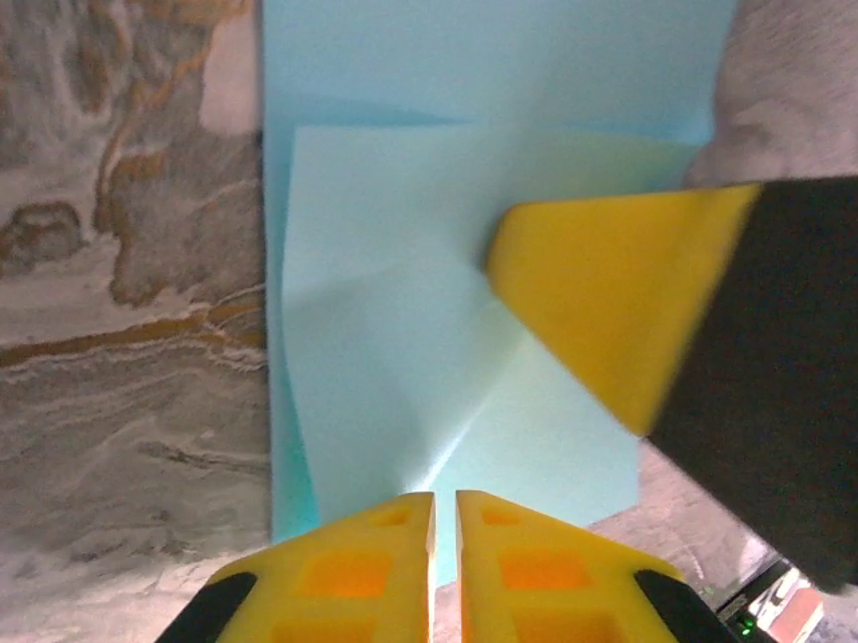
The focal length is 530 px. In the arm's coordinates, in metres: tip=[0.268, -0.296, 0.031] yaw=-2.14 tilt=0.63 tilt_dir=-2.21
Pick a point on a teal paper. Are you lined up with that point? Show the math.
Teal paper: pixel (424, 389)
Where the gripper would land if lowered straight down: (395, 468)
Gap right in the image ≈ 0.007 m
Gap up in the image ≈ 0.017 m
Image right, in the arm's axes = (cos(yaw), sin(yaw)) = (cos(-2.14), sin(-2.14)) = (-0.539, -0.842)
Image up, in the arm's axes = (-sin(yaw), cos(yaw)) = (0.842, -0.539)
Move = gap right × image right + gap up × image up = 0.007 × (-0.539, -0.842) + 0.017 × (0.842, -0.539) = (0.011, -0.015) m
New position = tip + move = (0.268, -0.296) + (0.011, -0.015) = (0.279, -0.311) m
Distance to move = √(0.011² + (-0.015)²) = 0.019 m
Lined up (within 0.02 m)? 0.019 < 0.02, so yes
